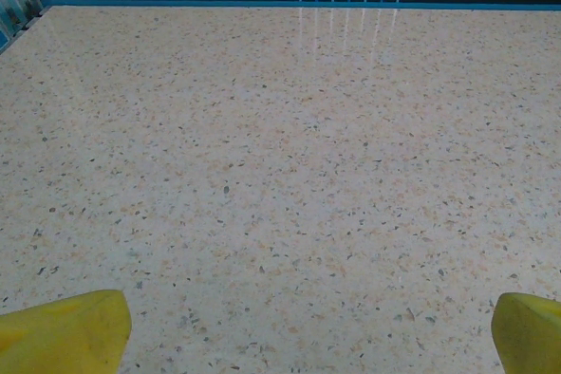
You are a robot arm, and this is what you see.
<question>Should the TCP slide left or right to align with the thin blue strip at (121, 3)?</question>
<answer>Left</answer>
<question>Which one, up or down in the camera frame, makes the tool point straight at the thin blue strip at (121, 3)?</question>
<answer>Up</answer>
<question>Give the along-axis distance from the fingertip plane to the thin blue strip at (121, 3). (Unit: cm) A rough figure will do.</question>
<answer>38 cm</answer>
